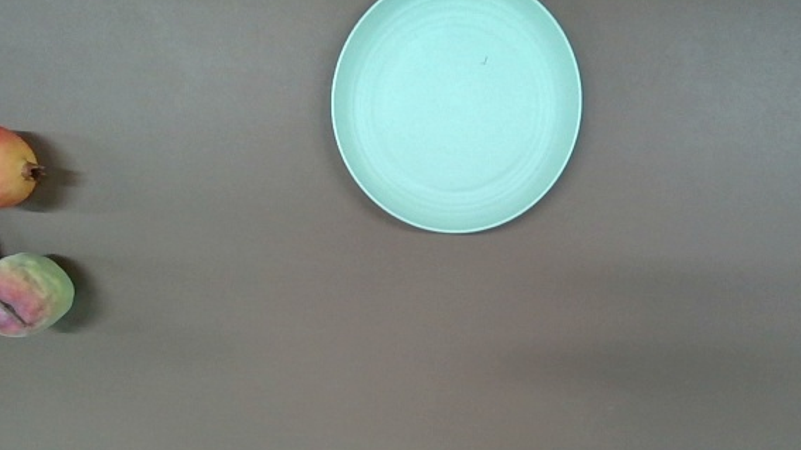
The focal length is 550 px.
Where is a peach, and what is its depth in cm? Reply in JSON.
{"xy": [24, 292], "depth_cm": 50.5}
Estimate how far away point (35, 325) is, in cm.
52.1
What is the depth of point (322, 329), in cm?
57.8
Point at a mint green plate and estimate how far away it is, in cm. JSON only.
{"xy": [457, 99], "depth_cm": 50.8}
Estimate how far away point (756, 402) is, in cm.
59.2
